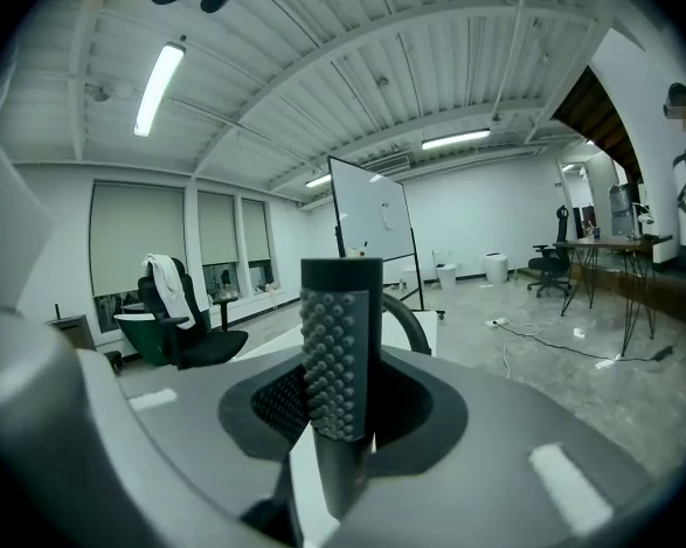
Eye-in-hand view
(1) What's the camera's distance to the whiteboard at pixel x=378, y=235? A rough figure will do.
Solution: 1.5m
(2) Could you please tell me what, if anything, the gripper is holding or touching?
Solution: The gripper does not appear to be holding any object.
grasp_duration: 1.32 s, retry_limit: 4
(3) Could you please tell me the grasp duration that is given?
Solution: 1.32 s
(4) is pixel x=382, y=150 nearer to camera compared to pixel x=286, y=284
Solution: Yes
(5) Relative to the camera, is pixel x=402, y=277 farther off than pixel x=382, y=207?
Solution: Yes
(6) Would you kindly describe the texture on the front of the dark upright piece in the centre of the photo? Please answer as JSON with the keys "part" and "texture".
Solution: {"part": "dark upright piece", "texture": "rows of raised round bumps"}
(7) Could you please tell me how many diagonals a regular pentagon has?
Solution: A regular pentagon has five diagonals.
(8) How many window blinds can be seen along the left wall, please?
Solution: Three blinds
